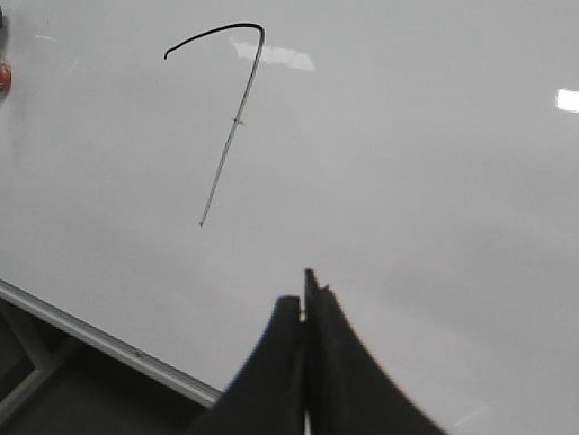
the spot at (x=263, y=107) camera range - 423mm.
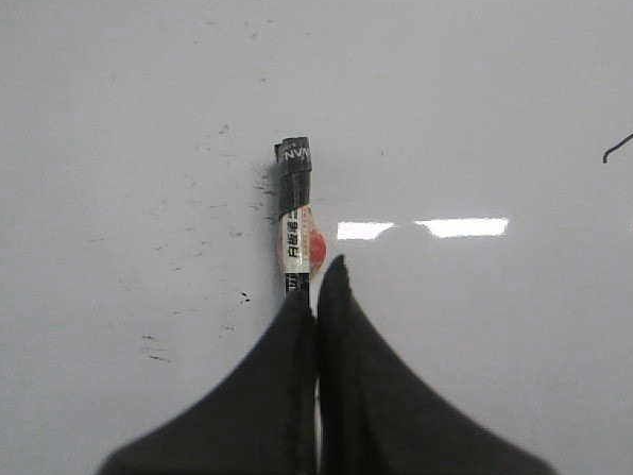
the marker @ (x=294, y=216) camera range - 304mm.
